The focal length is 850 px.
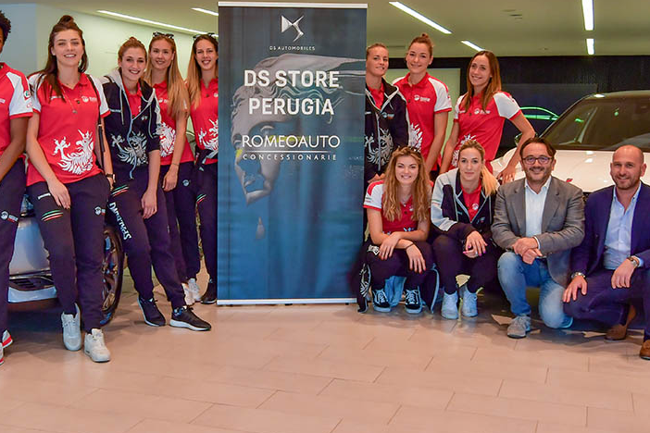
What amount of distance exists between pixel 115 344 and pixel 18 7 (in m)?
8.86

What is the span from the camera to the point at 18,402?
3356mm

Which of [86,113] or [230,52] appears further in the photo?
[230,52]

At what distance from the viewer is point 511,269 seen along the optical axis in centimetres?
463

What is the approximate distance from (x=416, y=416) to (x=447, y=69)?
18.5 meters

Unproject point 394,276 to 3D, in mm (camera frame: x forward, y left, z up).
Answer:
(5042, -406, -349)

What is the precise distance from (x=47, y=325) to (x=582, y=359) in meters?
2.82

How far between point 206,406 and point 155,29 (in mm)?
12908

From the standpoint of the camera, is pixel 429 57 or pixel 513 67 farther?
pixel 513 67

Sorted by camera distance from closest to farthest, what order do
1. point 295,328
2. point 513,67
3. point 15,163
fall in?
point 15,163, point 295,328, point 513,67

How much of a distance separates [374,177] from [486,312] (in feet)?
3.56

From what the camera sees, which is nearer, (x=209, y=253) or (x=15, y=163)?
(x=15, y=163)

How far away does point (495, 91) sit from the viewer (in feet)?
17.6

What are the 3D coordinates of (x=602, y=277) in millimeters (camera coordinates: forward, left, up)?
(4425, -1396, -305)

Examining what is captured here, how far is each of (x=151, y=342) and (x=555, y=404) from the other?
198cm

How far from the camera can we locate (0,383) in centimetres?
360

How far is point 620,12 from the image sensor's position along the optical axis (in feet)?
41.7

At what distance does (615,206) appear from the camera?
4471mm

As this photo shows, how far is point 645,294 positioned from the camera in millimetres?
4309

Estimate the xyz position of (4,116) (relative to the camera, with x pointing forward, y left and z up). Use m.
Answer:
(3.88, 1.50, 0.47)

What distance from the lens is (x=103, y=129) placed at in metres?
4.42

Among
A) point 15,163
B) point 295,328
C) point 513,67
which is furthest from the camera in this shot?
point 513,67

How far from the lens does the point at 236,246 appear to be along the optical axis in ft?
16.7
